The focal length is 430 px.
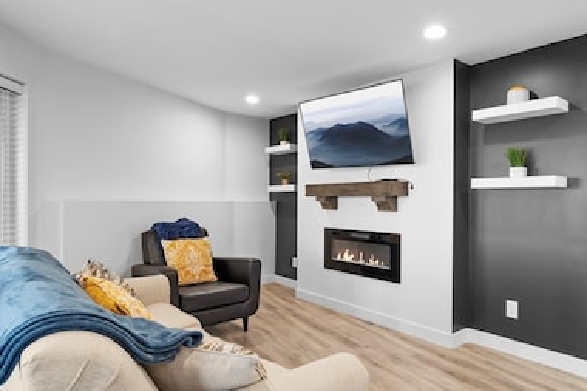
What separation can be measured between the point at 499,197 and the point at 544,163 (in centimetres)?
41

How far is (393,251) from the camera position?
12.8 ft

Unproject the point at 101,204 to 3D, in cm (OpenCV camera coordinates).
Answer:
(-177, 9, 400)

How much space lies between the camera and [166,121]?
4.79 meters

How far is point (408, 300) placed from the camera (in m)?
3.76

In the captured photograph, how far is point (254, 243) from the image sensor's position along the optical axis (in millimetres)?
5673

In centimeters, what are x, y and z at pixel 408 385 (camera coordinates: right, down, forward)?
(74, 122, 271)

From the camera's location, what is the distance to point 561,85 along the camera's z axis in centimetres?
302

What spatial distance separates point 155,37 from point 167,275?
1772mm

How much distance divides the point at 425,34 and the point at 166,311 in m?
2.55

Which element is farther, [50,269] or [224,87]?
[224,87]

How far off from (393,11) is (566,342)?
2.54 meters

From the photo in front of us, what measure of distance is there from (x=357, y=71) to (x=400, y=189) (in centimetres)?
111

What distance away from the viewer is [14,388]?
4.22ft

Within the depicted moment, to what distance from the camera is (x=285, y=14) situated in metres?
2.65

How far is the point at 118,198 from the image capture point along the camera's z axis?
4302mm

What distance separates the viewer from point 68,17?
9.09ft

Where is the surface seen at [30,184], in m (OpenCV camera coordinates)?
(-1.99, -0.08, 3.30)

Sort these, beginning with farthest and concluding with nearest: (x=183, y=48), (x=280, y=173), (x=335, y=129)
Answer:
(x=280, y=173) → (x=335, y=129) → (x=183, y=48)

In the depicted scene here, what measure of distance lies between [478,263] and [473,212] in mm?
426

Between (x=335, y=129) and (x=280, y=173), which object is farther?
(x=280, y=173)

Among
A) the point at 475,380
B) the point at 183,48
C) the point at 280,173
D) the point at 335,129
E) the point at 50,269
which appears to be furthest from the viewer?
the point at 280,173

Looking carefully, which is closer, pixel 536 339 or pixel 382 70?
pixel 536 339
